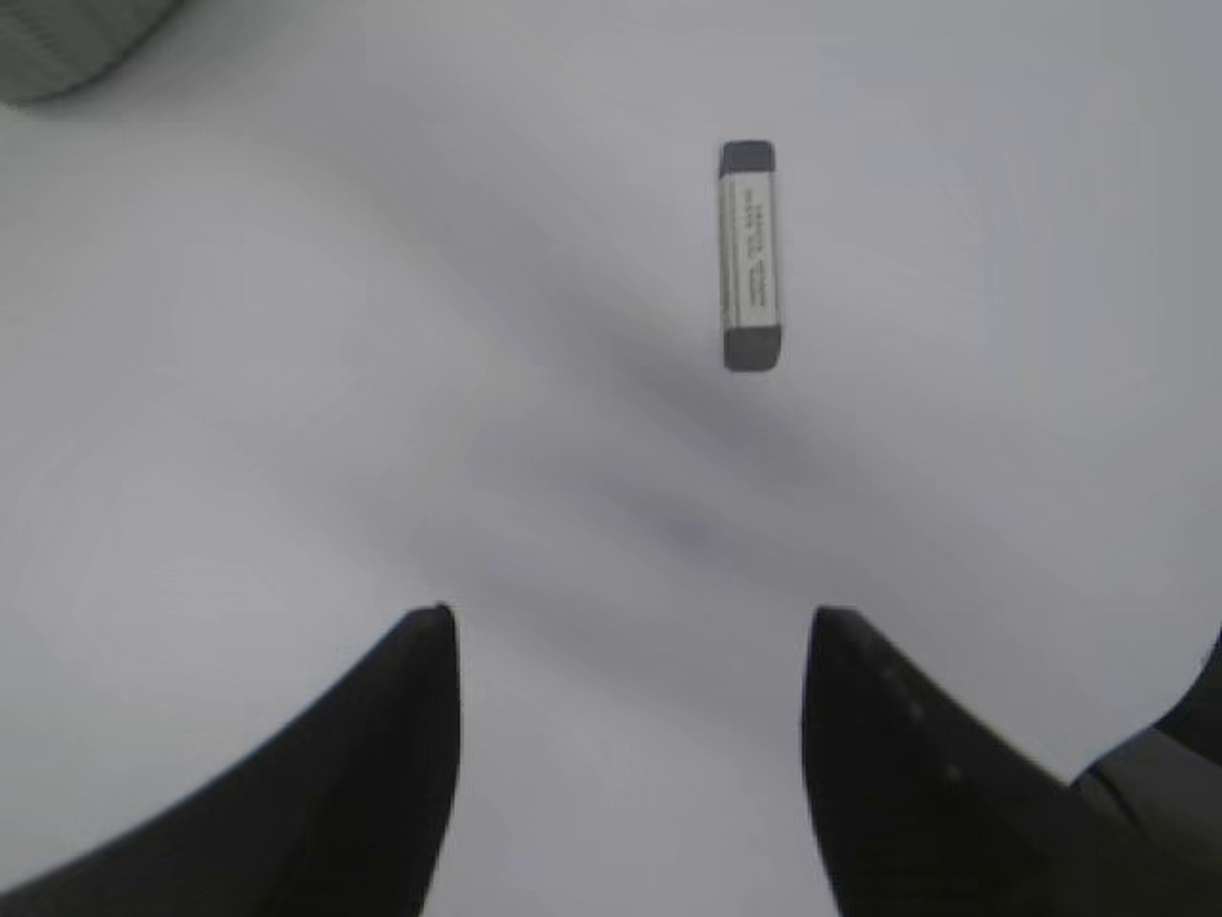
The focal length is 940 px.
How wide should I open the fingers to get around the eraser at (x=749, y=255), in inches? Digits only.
0.6
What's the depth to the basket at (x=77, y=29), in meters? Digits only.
0.228
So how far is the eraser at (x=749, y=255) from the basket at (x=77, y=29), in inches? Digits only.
7.1
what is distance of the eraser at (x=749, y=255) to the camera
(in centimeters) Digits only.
27.2
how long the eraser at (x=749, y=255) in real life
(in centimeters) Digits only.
6.8
